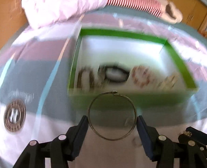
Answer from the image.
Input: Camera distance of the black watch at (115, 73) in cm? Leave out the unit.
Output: 24.5
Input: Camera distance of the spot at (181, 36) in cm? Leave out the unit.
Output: 51.8
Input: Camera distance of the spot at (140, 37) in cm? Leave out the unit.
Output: 28.3
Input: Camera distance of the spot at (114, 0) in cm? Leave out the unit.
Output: 66.8
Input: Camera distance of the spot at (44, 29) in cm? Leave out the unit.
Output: 36.8
